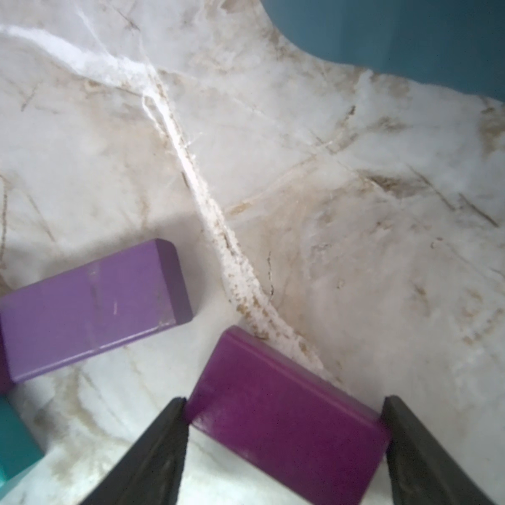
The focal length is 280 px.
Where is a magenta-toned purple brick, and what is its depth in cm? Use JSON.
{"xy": [262, 405], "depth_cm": 8.9}
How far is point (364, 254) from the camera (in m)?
0.106
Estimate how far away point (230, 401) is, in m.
0.090
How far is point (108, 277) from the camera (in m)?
0.099
